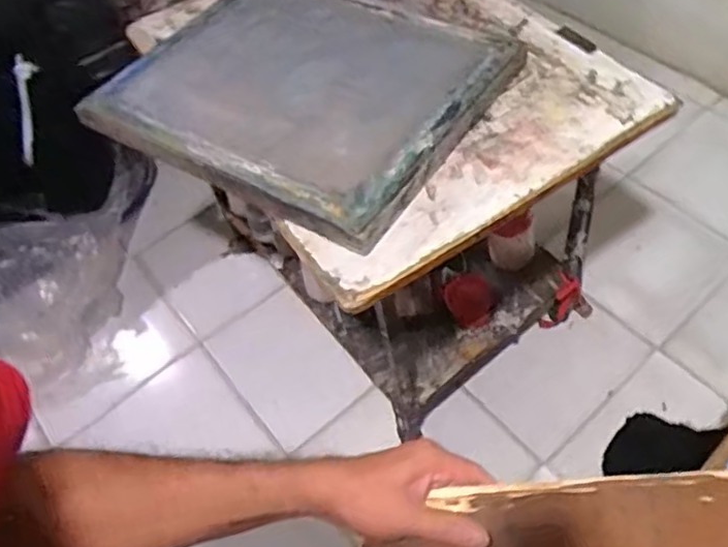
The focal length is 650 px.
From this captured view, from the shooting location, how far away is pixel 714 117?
6.061 feet

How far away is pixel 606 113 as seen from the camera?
37.57 inches

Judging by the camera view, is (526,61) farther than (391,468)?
Yes

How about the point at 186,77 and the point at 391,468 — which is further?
the point at 186,77

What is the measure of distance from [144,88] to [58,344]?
0.957 metres

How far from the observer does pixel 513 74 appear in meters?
1.038

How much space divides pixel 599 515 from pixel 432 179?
53.0 cm

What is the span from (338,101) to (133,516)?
721 millimetres

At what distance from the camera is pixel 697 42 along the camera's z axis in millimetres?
1974

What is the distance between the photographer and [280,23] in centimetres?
113.0

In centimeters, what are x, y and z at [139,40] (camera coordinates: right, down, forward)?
(-43.7, -45.9, 131.8)

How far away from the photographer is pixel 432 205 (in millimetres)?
889

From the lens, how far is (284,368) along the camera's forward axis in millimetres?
1703

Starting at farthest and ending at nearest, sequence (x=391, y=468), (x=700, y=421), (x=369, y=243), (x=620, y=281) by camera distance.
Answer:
(x=620, y=281)
(x=700, y=421)
(x=369, y=243)
(x=391, y=468)

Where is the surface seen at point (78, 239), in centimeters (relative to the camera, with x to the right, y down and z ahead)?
(-74.5, -9.3, 180.5)

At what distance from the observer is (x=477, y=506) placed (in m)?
0.503

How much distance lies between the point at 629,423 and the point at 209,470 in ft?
3.856

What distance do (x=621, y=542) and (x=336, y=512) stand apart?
219 millimetres

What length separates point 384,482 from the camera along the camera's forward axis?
487 millimetres

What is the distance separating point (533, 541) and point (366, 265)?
1.414ft

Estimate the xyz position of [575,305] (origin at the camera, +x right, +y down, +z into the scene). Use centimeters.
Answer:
(53.4, 8.0, 159.8)

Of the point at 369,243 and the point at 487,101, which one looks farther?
the point at 487,101

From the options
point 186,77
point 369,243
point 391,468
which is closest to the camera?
point 391,468
